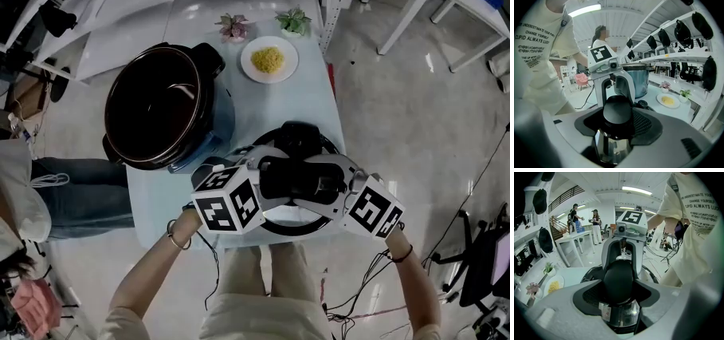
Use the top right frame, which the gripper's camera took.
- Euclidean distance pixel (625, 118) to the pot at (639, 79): 22.1 cm.
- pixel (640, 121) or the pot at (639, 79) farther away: The pot at (639, 79).
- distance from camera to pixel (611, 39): 257.1 cm.
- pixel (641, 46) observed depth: 112.4 cm.
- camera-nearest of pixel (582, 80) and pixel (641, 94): Pixel (641, 94).
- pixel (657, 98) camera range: 28.1 cm.
